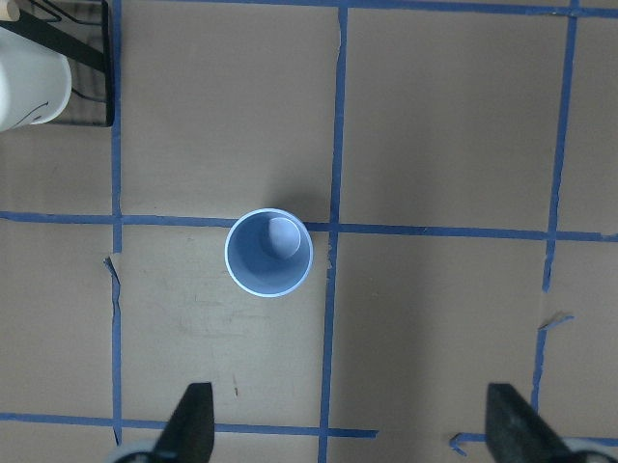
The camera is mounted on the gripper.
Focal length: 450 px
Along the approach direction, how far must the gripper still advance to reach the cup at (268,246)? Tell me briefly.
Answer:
I'd say 0.341 m.
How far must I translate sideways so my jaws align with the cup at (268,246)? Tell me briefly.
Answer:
That's 0.063 m left.
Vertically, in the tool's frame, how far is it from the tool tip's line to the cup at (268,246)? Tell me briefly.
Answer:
Moving 0.004 m up aligns it.
